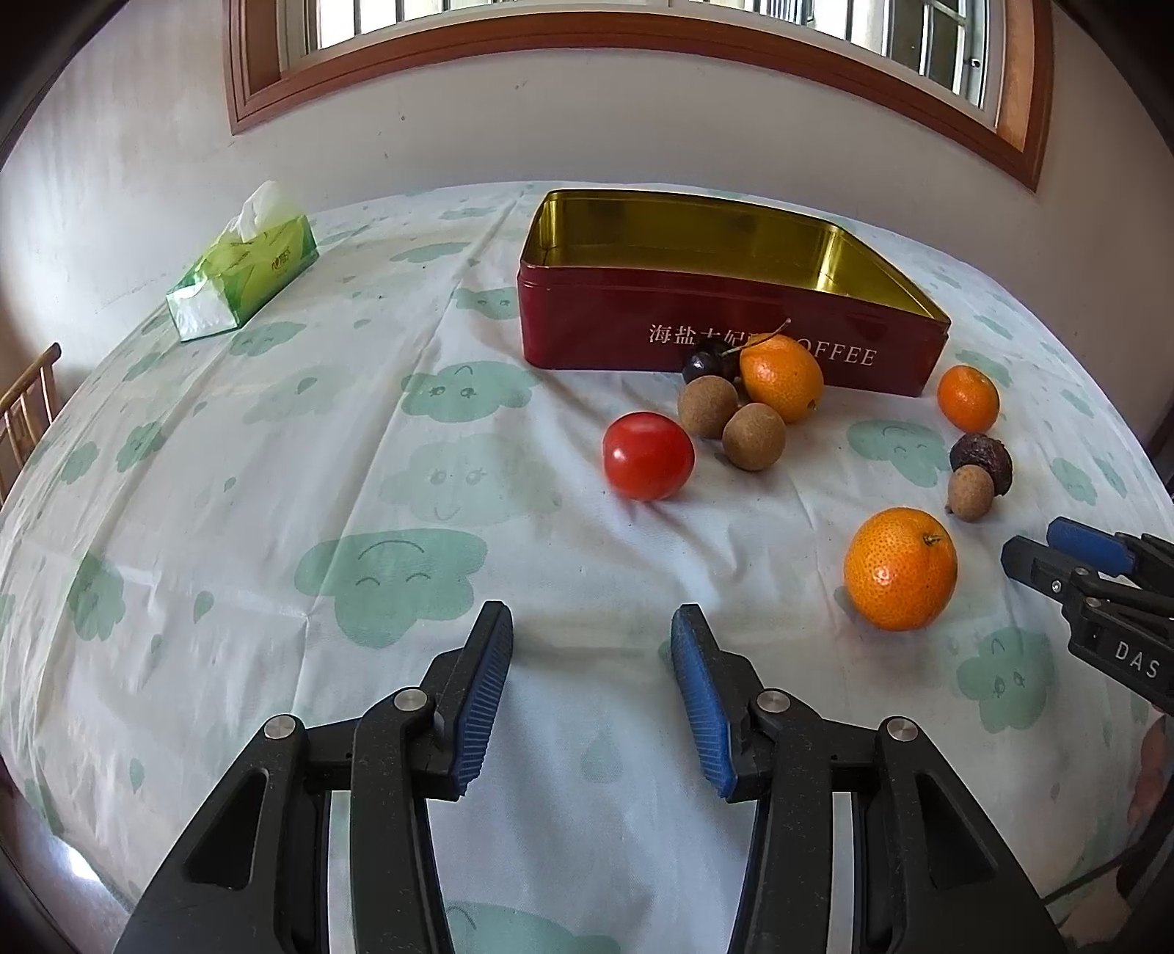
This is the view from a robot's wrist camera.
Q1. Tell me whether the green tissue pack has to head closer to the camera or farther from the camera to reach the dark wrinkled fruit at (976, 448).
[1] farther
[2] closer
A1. [2] closer

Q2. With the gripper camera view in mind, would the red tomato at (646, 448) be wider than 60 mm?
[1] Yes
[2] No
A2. [2] No

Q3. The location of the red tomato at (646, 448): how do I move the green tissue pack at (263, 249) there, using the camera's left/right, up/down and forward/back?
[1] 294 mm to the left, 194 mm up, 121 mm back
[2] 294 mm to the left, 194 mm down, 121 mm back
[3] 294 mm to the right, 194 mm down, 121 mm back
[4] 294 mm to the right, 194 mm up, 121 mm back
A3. [3] 294 mm to the right, 194 mm down, 121 mm back

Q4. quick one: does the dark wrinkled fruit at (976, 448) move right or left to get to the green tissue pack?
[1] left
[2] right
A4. [1] left

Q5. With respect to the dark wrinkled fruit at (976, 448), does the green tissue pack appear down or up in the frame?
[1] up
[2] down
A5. [1] up

